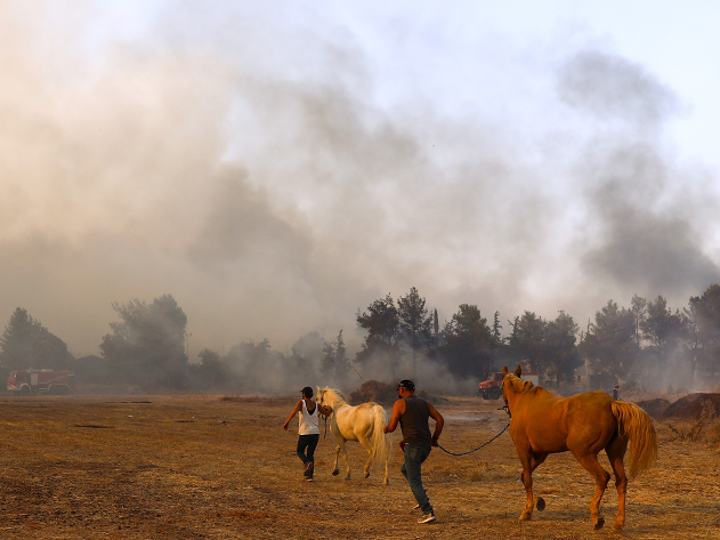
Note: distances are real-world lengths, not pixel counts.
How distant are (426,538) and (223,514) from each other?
3487 millimetres

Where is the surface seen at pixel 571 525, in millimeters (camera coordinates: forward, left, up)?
(9645, -3091, -3766)

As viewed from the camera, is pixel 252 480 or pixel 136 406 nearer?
pixel 252 480

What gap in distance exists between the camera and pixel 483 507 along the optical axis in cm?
1136

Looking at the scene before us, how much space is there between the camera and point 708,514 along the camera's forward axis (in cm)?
1085

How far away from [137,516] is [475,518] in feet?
17.5

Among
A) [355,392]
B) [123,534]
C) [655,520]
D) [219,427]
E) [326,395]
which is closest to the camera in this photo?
[123,534]

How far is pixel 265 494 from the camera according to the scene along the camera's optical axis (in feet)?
40.6

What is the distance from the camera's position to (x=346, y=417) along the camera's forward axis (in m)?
15.0

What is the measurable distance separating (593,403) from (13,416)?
112 feet

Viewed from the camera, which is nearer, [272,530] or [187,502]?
[272,530]

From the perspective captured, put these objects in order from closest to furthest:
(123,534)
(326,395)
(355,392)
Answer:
1. (123,534)
2. (326,395)
3. (355,392)

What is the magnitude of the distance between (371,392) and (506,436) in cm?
3210

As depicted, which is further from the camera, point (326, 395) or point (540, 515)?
point (326, 395)

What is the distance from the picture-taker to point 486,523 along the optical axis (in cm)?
990

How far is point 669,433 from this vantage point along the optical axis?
96.1ft

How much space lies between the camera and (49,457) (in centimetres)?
1740

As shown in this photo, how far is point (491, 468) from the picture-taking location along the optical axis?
17.0m

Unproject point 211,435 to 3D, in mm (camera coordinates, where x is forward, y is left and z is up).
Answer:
(26071, 6068, -6776)

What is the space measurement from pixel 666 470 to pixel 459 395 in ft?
208

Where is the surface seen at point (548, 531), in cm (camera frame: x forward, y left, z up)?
(929, -266, -371)

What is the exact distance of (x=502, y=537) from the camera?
8946 millimetres

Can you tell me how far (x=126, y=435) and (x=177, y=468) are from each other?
1013 centimetres
